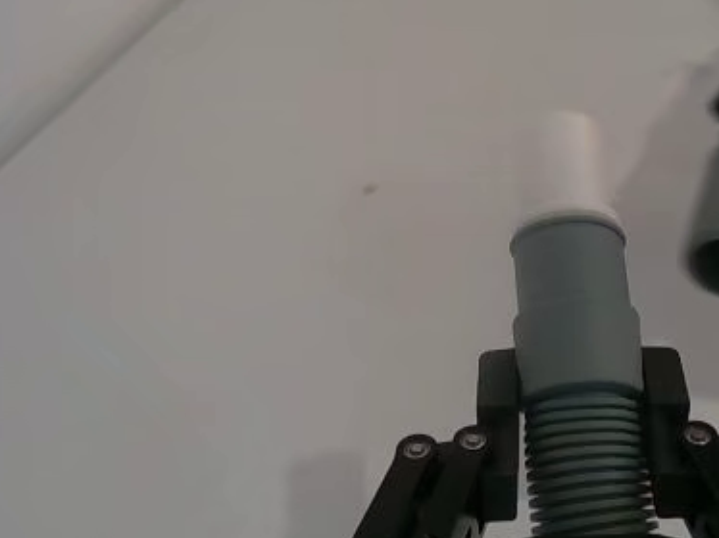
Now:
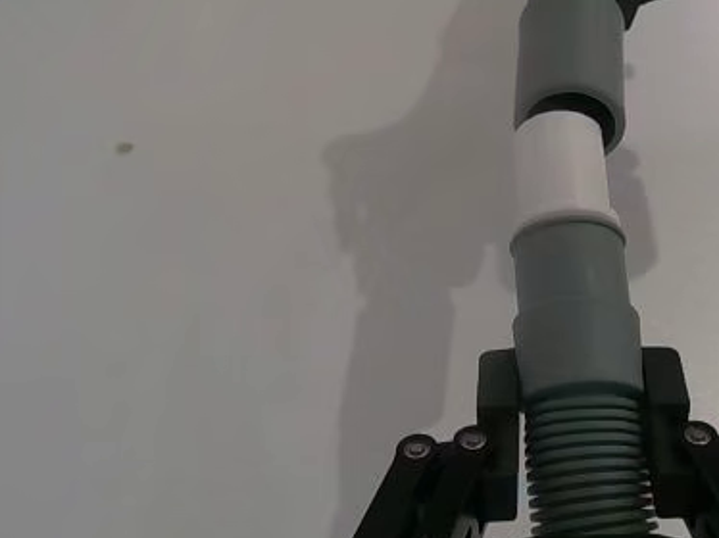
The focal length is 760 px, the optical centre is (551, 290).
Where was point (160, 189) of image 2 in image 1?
[382, 234]
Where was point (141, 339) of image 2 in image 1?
[339, 360]
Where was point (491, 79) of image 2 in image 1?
[685, 182]
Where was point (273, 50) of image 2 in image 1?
[499, 126]
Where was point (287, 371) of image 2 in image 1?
[447, 417]
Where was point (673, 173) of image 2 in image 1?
out of view
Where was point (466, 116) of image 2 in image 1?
[654, 213]
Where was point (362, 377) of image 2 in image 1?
hidden
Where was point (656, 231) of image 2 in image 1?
out of view
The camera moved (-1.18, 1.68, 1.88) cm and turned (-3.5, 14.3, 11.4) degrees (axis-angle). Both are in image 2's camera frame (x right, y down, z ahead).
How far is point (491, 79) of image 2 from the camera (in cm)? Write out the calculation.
Match in image 1: (685, 182)
Lens distortion: small
With the camera's turn undone = (685, 182) rotated by (3.5, -14.3, -11.4) degrees = (467, 130)
Shift in y = 130 - 79 = 51 px
Pixels from centre = 130 - 290 = -160 px
Depth = (focal length * move down - pixels from centre * move ahead) / shift = (760 * 1.68 - (-160) * 1.88) / 51 = (1276.8 - (-300.8)) / 51 = 1577.6 / 51 = 30.9 cm
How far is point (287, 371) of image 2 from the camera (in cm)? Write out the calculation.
Match in image 1: (447, 417)
Lens distortion: small
With the camera's turn undone = (447, 417) rotated by (3.5, -14.3, -11.4) degrees = (271, 415)
Shift in y = 415 - 371 = 44 px
Pixels from centre = 415 - 290 = 125 px
Depth = (focal length * move down - pixels from centre * move ahead) / shift = (760 * 1.68 - 125 * 1.88) / 44 = (1276.8 - 235) / 44 = 1041.8 / 44 = 23.7 cm
